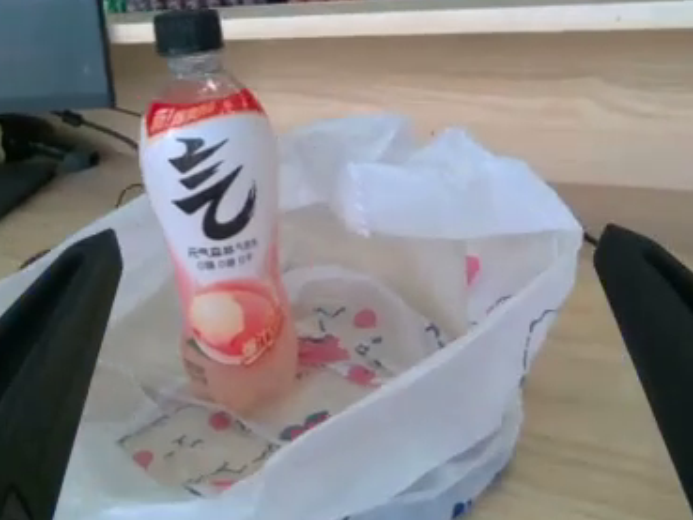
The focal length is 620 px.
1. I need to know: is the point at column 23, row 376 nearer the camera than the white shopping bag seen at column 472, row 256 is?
Yes.
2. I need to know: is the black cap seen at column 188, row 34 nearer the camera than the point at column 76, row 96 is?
Yes.
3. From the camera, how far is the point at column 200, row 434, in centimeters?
Approximately 31.3 centimeters.
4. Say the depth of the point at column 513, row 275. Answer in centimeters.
It's 32.1 centimeters away.
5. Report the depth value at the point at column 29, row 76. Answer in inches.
Maybe 22.9 inches.
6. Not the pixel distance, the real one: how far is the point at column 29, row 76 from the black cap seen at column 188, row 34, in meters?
0.416 meters
